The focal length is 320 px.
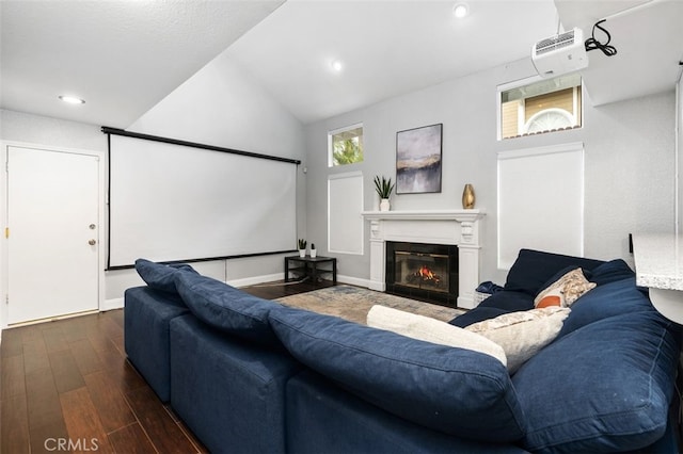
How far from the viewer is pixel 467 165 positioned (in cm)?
428

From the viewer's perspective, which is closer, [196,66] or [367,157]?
[196,66]

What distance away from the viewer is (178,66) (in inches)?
100.0

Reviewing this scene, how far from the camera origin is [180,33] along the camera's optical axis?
2.10 m

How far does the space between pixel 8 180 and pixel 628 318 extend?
527cm

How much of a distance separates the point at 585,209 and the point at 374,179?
290 centimetres

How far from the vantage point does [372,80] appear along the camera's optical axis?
4.85 m

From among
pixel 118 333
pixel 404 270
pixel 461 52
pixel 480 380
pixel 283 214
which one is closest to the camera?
pixel 480 380

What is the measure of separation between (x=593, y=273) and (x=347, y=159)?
166 inches

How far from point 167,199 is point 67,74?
226 cm

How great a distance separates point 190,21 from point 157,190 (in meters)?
3.20

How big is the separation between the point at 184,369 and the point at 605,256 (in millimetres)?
3973

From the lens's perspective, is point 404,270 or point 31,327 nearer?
point 31,327

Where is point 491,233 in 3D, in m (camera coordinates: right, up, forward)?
(1.93, -0.09, 4.06)

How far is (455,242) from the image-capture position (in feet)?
14.1

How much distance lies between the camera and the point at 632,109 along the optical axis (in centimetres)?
314

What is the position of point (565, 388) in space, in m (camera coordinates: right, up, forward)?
(0.52, -0.37, 0.73)

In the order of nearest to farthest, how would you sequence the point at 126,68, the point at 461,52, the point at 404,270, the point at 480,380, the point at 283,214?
the point at 480,380 < the point at 126,68 < the point at 461,52 < the point at 404,270 < the point at 283,214

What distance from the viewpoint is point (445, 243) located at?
4406 mm

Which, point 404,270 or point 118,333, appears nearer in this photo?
point 118,333

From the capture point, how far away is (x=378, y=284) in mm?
5176

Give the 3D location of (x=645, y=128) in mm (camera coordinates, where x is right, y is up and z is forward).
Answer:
(2964, 964, 3088)

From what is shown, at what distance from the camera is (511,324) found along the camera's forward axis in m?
1.12
